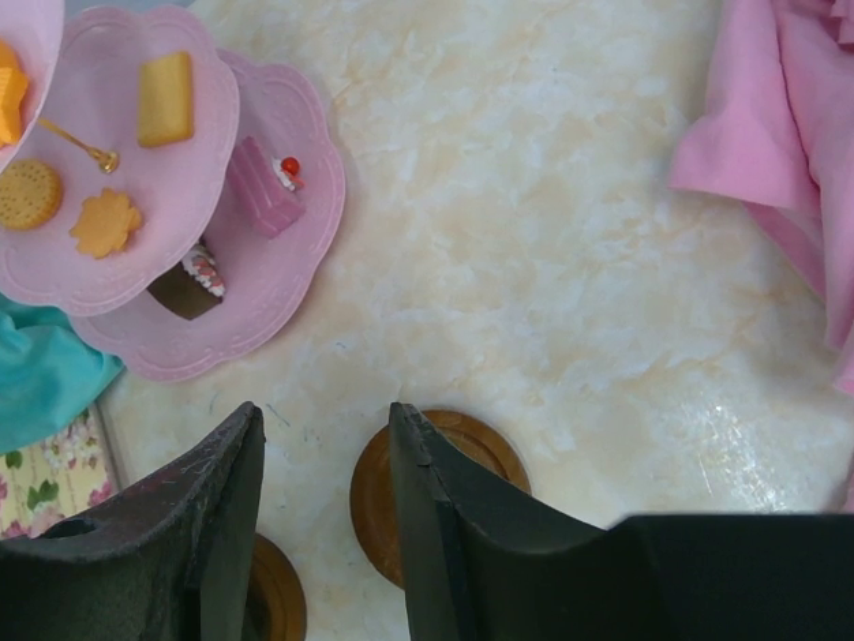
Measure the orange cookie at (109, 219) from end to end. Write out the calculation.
Real span ≈ 4.0 cm
Edge pixels: (92, 256), (121, 194)
Apparent span = √((121 − 92)² + (256 − 194)²) = 68 px
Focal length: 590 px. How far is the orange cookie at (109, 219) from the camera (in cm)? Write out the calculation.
Distance = focal length × real span ÷ apparent span = 590 × 4.0 ÷ 68 = 34.7 cm
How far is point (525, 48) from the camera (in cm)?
38.6
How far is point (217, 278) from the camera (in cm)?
43.4
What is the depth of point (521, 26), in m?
0.390
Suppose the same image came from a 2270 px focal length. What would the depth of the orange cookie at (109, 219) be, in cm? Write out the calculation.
Distance = focal length × real span ÷ apparent span = 2270 × 4.0 ÷ 68 = 133.5 cm
